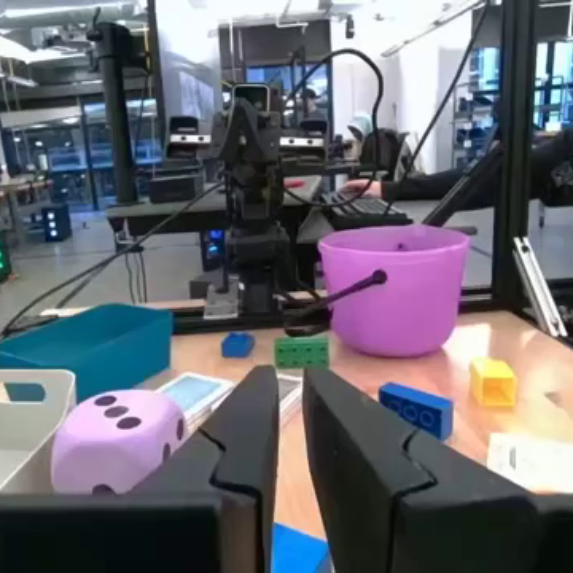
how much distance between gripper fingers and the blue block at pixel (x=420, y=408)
37.8 cm.
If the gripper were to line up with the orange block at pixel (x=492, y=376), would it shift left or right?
Right.
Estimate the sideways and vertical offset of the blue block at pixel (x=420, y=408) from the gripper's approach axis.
Right by 14.9 cm and down by 19.2 cm.
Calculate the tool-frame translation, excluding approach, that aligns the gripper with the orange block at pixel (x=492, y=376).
Right by 23.0 cm and down by 18.4 cm.
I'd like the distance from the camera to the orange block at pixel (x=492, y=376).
48.3 cm.
